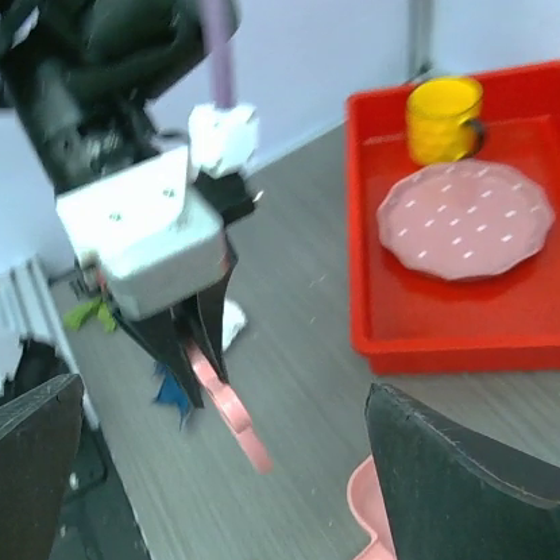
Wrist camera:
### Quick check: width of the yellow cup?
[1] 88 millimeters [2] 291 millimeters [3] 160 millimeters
1

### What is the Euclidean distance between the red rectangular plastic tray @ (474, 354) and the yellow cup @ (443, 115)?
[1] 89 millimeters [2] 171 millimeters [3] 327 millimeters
3

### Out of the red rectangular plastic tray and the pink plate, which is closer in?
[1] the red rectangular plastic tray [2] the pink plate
1

